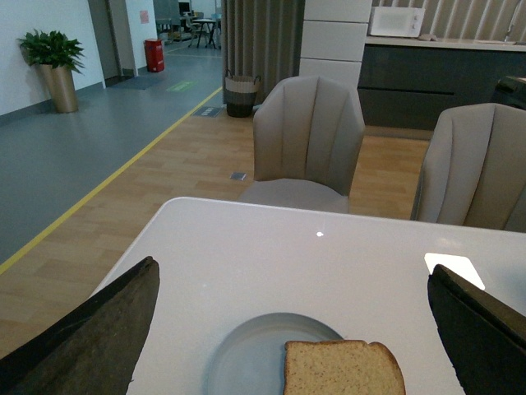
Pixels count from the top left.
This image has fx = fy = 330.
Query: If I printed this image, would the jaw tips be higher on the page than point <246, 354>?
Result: yes
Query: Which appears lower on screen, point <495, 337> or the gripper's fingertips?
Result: point <495, 337>
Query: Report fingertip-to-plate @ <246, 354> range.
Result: approx. 39.4 centimeters
